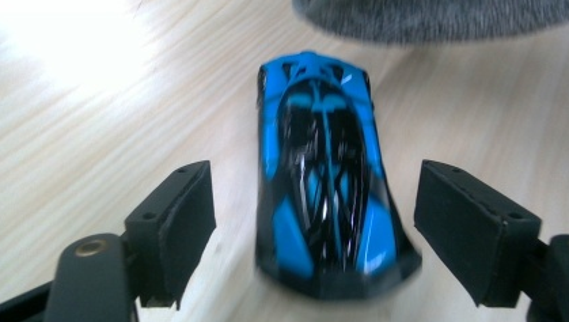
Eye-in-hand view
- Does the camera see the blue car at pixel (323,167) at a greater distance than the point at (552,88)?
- no
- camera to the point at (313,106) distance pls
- 156 millimeters
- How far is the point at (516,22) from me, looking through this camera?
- 133 millimeters
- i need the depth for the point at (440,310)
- 144 millimeters
